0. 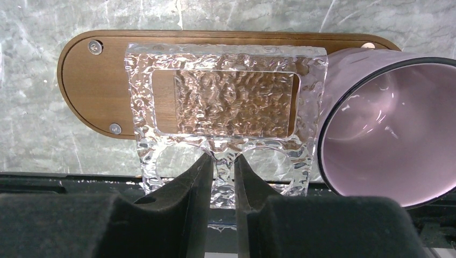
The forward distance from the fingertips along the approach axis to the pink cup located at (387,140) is 3 cm.
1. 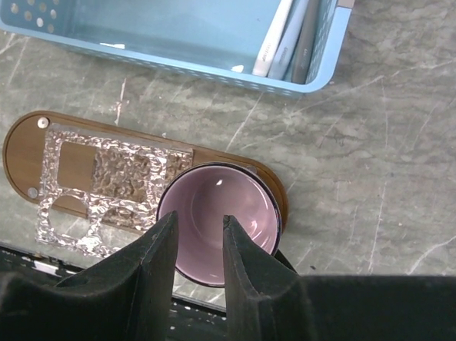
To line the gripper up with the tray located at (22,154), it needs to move 20 cm left.
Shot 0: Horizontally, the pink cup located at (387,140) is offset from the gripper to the right.
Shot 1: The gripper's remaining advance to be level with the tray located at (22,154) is 17 cm.
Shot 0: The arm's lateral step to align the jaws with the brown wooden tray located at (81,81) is 13 cm left.
